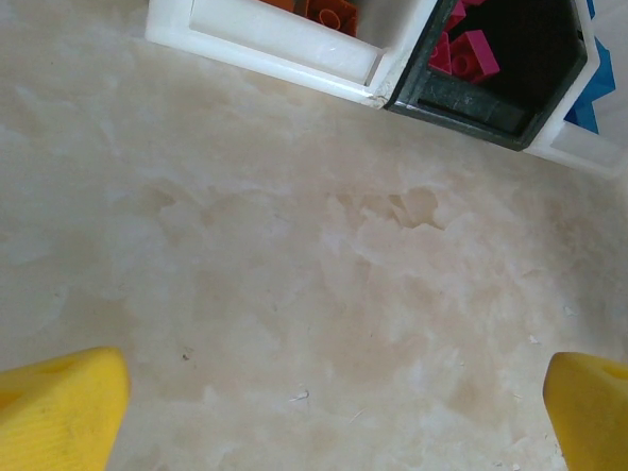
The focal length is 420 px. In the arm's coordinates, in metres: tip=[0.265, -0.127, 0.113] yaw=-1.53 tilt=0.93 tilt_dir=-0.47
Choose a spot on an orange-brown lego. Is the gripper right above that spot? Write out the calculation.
Orange-brown lego: at (320, 5)
Going straight down, the gripper lands at: (205, 364)
Error right in the image ≈ 0.037 m
Error up in the image ≈ 0.186 m
Image right, in the arm's axes = (cos(yaw), sin(yaw)) = (cos(-1.53), sin(-1.53)) = (0.041, -0.999)
Image up, in the arm's axes = (-sin(yaw), cos(yaw)) = (0.999, 0.041)
Move = error right × image right + error up × image up = 0.037 × (0.041, -0.999) + 0.186 × (0.999, 0.041) = (0.187, -0.029) m
Target = tip + move = (0.265, -0.127) + (0.187, -0.029) = (0.452, -0.156) m
Distance to move = √(0.187² + (-0.029)²) = 0.189 m
Lined up (within 0.02 m)? 0.189 ≥ 0.02, so no
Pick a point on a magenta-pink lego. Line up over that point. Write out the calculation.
Magenta-pink lego: at (473, 61)
Going straight down, the gripper lands at: (205, 364)
Error right in the image ≈ 0.147 m
Error up in the image ≈ 0.190 m
Image right, in the arm's axes = (cos(yaw), sin(yaw)) = (cos(-1.53), sin(-1.53)) = (0.041, -0.999)
Image up, in the arm's axes = (-sin(yaw), cos(yaw)) = (0.999, 0.041)
Move = error right × image right + error up × image up = 0.147 × (0.041, -0.999) + 0.190 × (0.999, 0.041) = (0.196, -0.139) m
Target = tip + move = (0.265, -0.127) + (0.196, -0.139) = (0.461, -0.266) m
Distance to move = √(0.196² + (-0.139)²) = 0.240 m
Lined up to begin with (within 0.02 m)? 0.240 ≥ 0.02, so no
